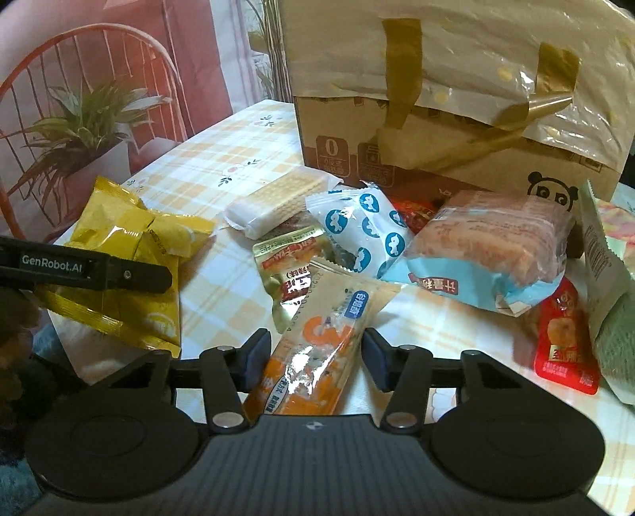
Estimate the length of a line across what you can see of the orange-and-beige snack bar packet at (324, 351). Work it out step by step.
True size: about 3.5 cm
Edge pixels: (283, 333), (353, 365)
Size in the image = sqrt((353 - 283)^2 + (365 - 333)^2) = 77 px
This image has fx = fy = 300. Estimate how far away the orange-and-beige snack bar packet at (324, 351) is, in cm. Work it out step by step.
Distance from the camera = focal length * true size / size in the image = 300 * 3.5 / 77 = 13.6 cm
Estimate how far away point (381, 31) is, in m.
0.162
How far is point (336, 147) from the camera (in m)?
0.265
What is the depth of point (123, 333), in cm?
16.0
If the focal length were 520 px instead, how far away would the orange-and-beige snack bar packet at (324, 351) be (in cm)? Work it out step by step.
Distance from the camera = focal length * true size / size in the image = 520 * 3.5 / 77 = 23.6 cm
